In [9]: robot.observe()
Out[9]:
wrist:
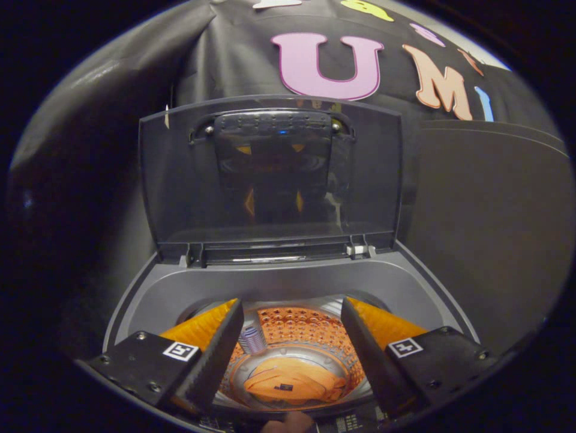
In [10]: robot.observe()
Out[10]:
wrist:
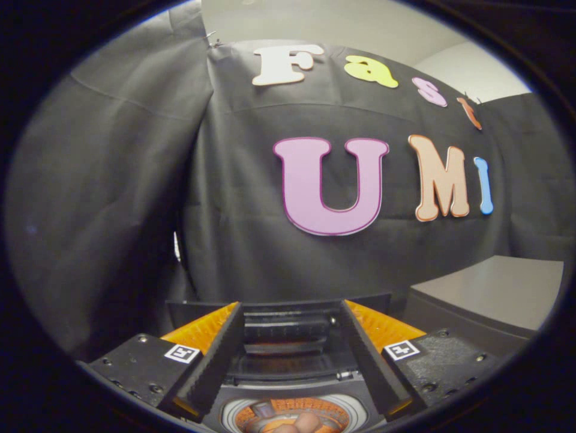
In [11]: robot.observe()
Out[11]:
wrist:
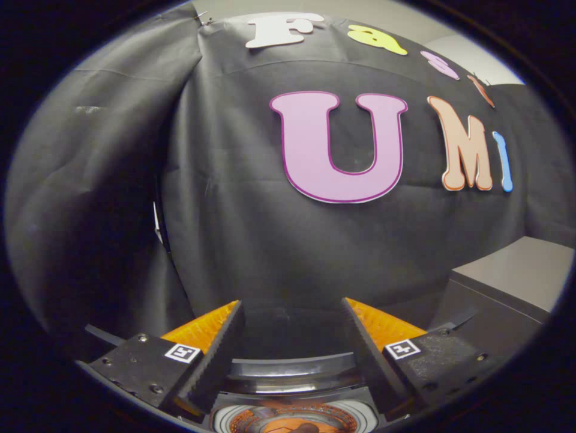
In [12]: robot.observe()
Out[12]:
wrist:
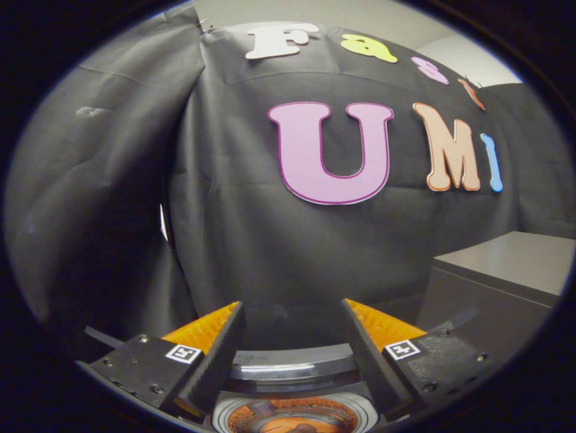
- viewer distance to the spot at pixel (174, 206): 34 centimeters
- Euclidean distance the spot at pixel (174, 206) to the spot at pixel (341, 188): 33 centimeters
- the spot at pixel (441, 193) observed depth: 38 centimeters
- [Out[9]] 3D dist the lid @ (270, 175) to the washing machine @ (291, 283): 16 centimeters
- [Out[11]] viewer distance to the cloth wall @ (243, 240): 36 centimeters
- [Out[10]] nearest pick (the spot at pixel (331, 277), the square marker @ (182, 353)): The square marker @ (182, 353)
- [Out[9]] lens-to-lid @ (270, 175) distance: 24 centimeters
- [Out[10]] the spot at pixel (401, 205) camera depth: 52 centimeters
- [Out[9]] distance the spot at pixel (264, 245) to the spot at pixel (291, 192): 10 centimeters
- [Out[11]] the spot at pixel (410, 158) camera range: 34 centimeters
